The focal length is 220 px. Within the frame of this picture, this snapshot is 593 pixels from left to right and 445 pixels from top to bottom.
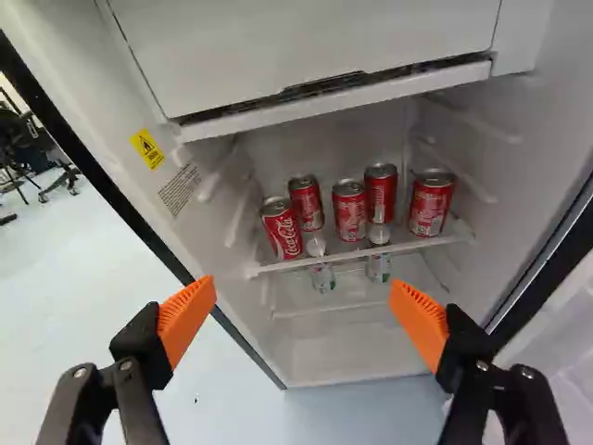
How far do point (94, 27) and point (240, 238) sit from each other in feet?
0.954

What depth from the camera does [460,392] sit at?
0.092 m

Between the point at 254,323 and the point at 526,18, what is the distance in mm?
515

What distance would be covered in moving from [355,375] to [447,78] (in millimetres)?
626

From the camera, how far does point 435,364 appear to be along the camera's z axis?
12.1 centimetres

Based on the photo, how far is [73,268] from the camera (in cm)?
113.9

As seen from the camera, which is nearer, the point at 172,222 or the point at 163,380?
the point at 163,380

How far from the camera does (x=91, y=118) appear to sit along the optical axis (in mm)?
158

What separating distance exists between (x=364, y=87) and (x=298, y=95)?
0.069 meters

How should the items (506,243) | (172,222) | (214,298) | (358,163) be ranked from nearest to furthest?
(214,298) < (172,222) < (506,243) < (358,163)

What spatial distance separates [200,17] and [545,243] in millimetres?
420

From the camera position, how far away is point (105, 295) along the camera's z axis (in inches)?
37.18

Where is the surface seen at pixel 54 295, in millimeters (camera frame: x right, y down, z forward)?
(-1194, 294, 1004)

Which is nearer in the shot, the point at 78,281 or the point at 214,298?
the point at 214,298

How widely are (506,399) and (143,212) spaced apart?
284 millimetres

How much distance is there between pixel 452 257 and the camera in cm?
44.0

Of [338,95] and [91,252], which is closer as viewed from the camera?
[338,95]

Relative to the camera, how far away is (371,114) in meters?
0.483

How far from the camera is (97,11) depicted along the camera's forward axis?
166 millimetres

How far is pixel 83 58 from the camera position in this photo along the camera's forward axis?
0.154 meters

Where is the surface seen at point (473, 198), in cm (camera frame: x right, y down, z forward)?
(26.7, -5.4, 35.2)

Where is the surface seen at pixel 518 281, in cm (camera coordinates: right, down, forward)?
(29.0, 6.6, 29.9)

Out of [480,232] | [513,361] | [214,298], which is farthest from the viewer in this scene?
[480,232]
